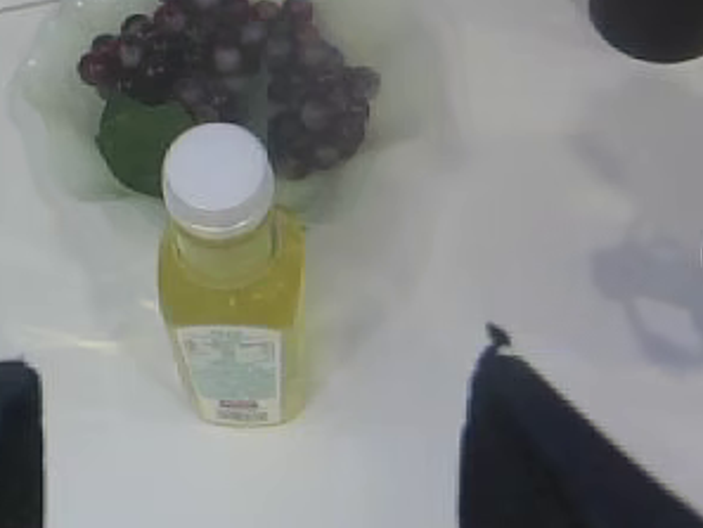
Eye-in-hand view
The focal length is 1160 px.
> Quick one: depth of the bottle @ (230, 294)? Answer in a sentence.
The camera is separated from the bottle @ (230, 294) by 461 mm.
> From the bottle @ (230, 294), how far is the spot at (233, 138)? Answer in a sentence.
Between the bottle @ (230, 294) and the spot at (233, 138), the distance is 71 mm.
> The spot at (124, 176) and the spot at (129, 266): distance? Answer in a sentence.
In the real scene, the spot at (124, 176) and the spot at (129, 266) are separated by 50 mm, point to point.
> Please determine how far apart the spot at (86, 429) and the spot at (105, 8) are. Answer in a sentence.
The actual distance between the spot at (86, 429) and the spot at (105, 8) is close to 234 mm.
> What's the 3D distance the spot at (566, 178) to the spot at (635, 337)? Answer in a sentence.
The spot at (635, 337) lies at a distance from the spot at (566, 178) of about 95 mm.
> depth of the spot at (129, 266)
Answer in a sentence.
From the viewpoint of this photo, the spot at (129, 266) is 622 mm away.
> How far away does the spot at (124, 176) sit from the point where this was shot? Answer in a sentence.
Measured from the camera, the spot at (124, 176) is 606 mm away.
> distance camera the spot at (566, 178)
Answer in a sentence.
The depth of the spot at (566, 178) is 650 mm.
